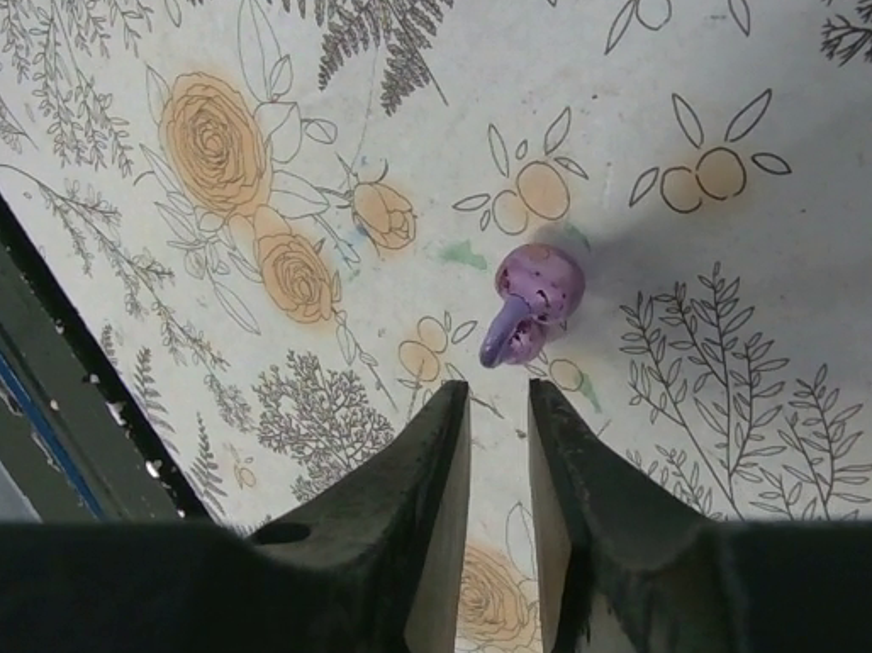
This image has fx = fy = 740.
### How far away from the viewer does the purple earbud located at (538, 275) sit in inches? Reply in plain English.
The purple earbud located at (538, 275) sits about 5.9 inches away.

